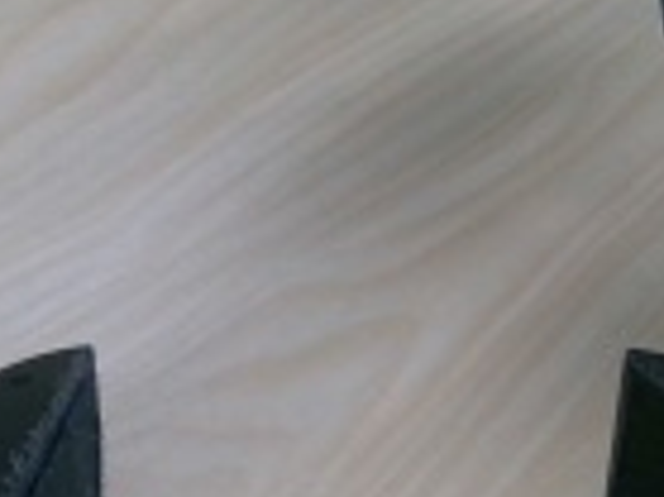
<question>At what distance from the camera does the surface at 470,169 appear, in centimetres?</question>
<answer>33.6 cm</answer>
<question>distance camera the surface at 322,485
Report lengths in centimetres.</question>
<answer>25.4 cm</answer>
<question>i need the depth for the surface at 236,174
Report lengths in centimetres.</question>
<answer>29.8 cm</answer>
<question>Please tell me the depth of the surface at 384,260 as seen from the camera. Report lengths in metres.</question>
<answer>0.302 m</answer>
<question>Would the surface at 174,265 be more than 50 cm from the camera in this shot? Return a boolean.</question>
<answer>False</answer>
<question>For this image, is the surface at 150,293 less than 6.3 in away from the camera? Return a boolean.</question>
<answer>False</answer>
